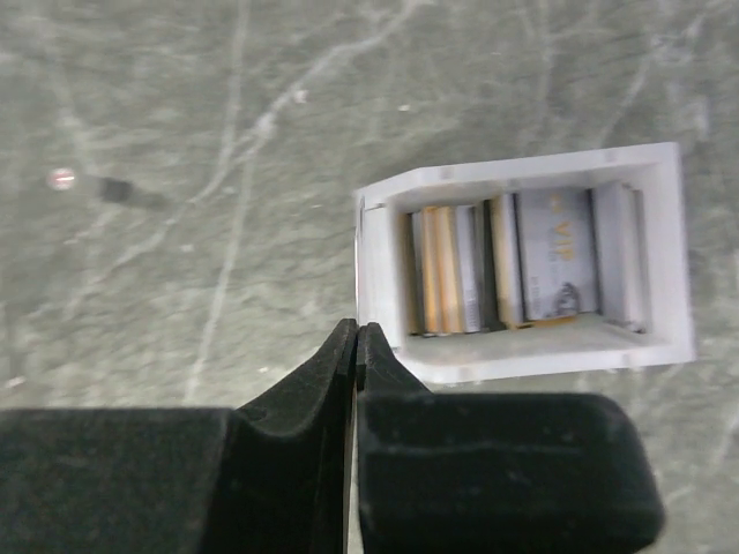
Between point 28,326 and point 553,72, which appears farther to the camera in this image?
point 28,326

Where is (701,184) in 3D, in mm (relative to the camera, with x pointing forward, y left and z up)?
(315, -227, 63)

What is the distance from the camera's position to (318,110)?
33.2 centimetres

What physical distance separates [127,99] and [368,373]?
0.34m

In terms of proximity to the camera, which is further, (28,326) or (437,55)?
(28,326)

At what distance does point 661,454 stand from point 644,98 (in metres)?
0.25

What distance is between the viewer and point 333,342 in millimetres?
121

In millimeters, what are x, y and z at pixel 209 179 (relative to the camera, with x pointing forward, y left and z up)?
(339, 126, 71)

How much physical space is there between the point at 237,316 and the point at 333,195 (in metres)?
0.12

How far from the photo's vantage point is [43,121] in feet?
1.14

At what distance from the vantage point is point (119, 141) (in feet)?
1.12

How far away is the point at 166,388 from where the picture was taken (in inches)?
13.67

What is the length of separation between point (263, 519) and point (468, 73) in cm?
33.4

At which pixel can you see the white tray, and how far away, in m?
[520,359], 0.254 m

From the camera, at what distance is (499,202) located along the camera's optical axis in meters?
0.30

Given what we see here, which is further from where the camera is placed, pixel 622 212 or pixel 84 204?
pixel 84 204

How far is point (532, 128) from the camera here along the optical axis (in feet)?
1.05

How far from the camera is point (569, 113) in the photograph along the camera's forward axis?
1.046ft
